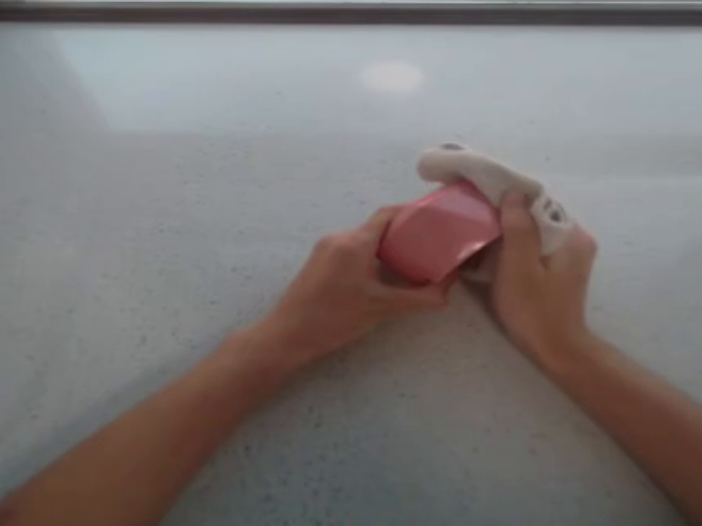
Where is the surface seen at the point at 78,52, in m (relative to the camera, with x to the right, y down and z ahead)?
(-0.364, -0.357, 0.595)

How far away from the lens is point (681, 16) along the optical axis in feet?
2.009

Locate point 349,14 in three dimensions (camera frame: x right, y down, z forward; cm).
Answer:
(-0.2, -46.7, 64.2)

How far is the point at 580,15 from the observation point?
616mm

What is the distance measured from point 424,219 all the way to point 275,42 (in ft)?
1.495

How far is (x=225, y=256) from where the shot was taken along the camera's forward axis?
0.437 m

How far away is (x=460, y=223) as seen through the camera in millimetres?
341

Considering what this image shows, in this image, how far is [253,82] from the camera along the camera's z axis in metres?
0.561

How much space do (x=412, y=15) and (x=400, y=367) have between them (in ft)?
1.966

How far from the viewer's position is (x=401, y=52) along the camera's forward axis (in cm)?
59.3

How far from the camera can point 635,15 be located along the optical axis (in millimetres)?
610

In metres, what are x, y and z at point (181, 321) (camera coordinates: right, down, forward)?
(-0.127, 0.053, 0.411)

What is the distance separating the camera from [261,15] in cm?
64.1

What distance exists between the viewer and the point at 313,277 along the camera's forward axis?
0.348m
